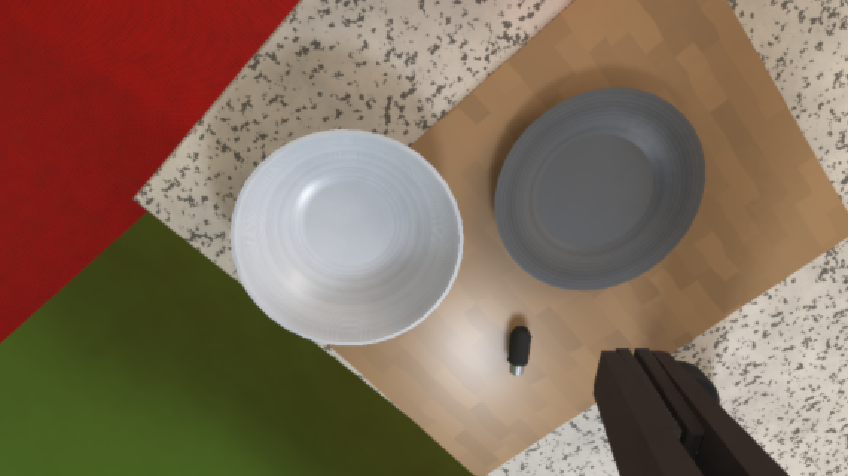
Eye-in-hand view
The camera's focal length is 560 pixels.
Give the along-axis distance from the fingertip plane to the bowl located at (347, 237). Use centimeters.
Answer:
36.5 centimetres
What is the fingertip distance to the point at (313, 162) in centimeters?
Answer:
37.8 centimetres
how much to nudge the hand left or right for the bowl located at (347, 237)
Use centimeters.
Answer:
7.1 centimetres left
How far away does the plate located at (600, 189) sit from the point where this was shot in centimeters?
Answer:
47.3 centimetres
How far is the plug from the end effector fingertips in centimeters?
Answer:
43.8 centimetres
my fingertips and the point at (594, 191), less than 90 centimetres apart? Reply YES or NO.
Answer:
YES
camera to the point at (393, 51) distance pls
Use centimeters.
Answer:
42.9 centimetres
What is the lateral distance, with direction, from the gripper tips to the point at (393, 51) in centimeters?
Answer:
3.1 centimetres left
